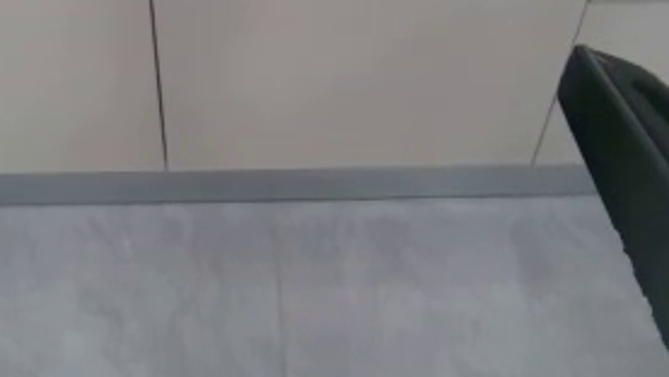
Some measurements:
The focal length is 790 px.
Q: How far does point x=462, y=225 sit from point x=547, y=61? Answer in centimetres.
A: 24.6
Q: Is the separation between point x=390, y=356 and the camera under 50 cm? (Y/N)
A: N
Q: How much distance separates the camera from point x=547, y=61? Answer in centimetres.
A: 85.4
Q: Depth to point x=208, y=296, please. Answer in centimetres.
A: 91.2
